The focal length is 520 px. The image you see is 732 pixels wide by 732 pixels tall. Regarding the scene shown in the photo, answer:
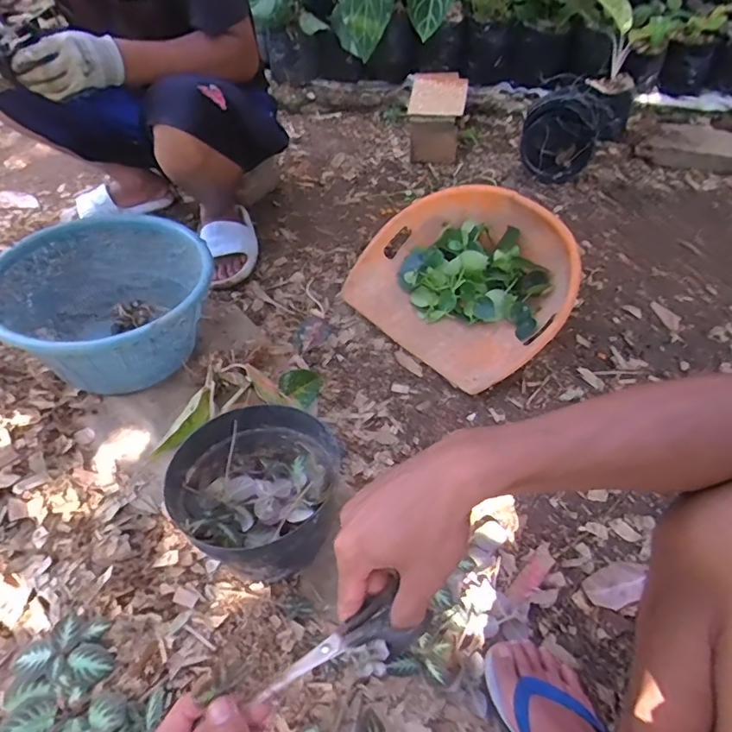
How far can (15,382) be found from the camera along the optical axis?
93.3 cm

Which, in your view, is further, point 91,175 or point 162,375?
point 91,175

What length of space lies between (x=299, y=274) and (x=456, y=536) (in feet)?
3.116

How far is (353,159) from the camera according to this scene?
1.538 meters

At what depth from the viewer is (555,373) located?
98.3 cm

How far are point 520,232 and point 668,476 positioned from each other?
85.4 cm

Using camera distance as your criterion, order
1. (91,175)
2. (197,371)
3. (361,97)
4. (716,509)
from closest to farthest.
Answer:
(716,509) < (197,371) < (91,175) < (361,97)

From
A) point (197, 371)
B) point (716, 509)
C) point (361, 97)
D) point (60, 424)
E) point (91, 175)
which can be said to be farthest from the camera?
point (361, 97)

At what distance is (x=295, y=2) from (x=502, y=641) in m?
1.847

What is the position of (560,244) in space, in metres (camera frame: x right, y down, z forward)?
(0.383, -0.239, 1.030)

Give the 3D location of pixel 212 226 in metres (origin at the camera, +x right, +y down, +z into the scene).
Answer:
(-0.341, -0.310, 1.166)

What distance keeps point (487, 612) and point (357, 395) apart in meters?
0.421

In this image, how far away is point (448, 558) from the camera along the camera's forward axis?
33.3 centimetres

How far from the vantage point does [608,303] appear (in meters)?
1.085

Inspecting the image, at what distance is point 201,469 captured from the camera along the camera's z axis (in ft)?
2.407

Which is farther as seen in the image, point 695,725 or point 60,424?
point 60,424

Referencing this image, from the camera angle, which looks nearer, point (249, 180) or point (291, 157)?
point (249, 180)

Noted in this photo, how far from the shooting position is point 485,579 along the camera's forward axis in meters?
0.725

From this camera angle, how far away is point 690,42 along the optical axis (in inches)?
61.55

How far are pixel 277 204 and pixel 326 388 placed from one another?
0.661m

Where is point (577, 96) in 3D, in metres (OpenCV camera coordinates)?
(0.539, -0.689, 1.336)

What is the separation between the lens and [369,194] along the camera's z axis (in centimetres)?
141.4

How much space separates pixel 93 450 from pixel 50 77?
582 millimetres
